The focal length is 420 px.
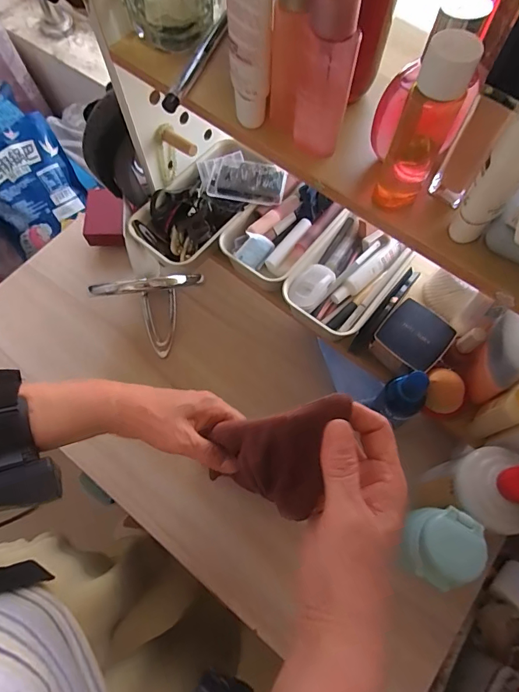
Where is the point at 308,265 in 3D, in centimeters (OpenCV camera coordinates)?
(5.8, -9.5, 49.8)

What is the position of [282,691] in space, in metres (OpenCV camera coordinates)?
(0.012, 0.186, 0.230)

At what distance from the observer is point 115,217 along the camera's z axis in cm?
62.8

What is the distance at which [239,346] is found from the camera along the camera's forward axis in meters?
0.629

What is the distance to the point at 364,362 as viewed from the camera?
1.640 ft

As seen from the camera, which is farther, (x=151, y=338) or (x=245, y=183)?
(x=151, y=338)

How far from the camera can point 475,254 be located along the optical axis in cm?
28.9

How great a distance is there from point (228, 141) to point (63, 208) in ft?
1.116

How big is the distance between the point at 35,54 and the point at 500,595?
122.7cm

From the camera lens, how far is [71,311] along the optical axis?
24.79 inches

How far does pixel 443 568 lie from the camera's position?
0.350 meters

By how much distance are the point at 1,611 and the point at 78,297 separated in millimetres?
425

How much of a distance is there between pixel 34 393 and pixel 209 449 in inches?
5.85

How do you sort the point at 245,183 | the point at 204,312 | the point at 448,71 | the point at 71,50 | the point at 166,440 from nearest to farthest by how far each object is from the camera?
the point at 448,71 → the point at 166,440 → the point at 245,183 → the point at 204,312 → the point at 71,50

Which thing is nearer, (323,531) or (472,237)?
(323,531)

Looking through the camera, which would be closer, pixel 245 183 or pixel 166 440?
pixel 166 440

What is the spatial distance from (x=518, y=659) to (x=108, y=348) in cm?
64.3

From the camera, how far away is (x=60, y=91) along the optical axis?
0.917 meters

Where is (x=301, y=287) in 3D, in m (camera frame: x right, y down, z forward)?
(0.049, -0.069, 0.491)

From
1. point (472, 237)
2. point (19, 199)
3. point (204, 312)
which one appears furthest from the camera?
point (19, 199)

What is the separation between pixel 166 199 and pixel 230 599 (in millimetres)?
486

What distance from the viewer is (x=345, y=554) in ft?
0.741

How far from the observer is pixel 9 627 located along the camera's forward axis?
311 millimetres
